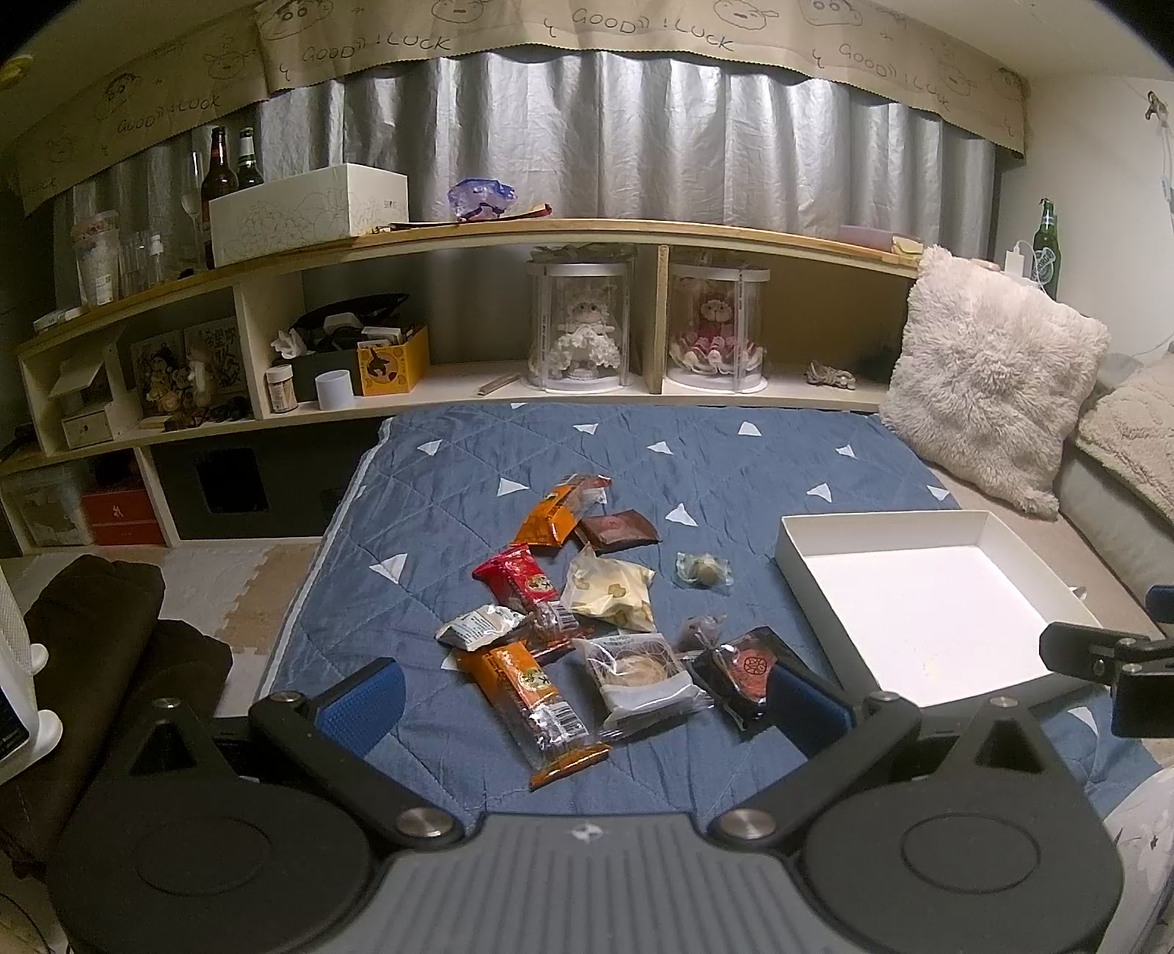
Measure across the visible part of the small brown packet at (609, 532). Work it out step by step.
Physical size ≈ 8.2 cm
Edges: (579, 538), (652, 525)
Apparent size = √((652 − 579)² + (538 − 525)²) = 74 px
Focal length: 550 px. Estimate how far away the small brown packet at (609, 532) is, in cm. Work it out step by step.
Depth = focal length × physical size / apparent size = 550 × 8.2 / 74 = 60.9 cm
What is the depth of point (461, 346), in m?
1.074
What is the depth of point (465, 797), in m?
0.322
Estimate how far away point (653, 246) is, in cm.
75.4
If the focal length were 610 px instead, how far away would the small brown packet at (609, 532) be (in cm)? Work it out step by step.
Depth = focal length × physical size / apparent size = 610 × 8.2 / 74 = 67.6 cm
